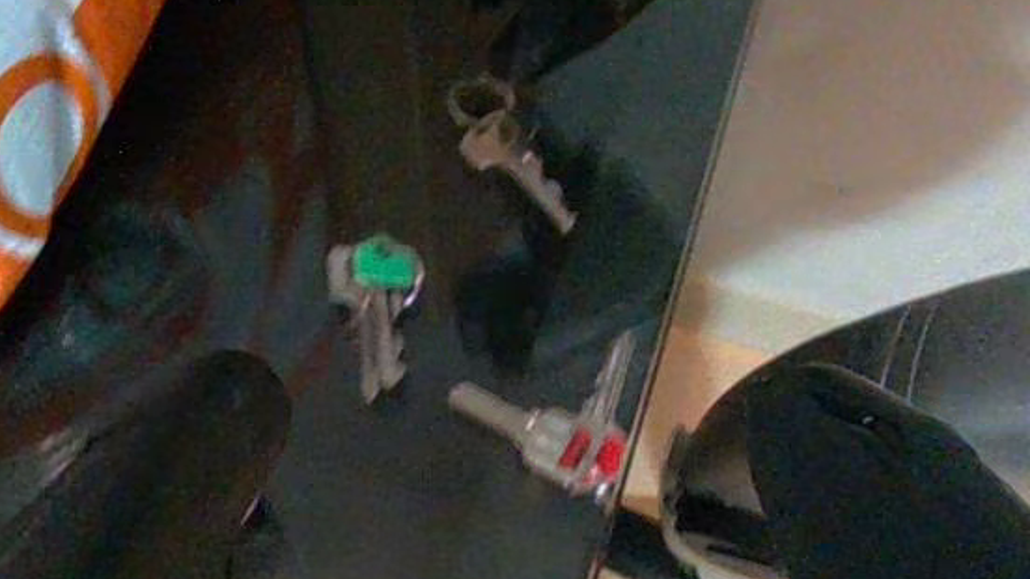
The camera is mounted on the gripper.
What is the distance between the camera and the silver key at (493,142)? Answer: 0.272 meters
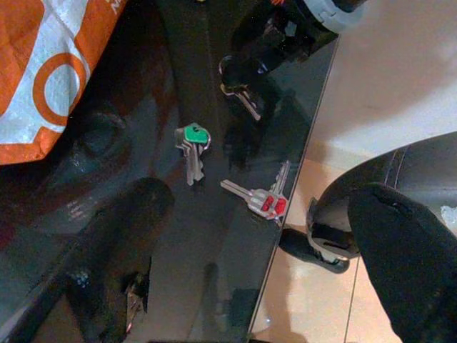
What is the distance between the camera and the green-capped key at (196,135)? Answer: 0.246 meters
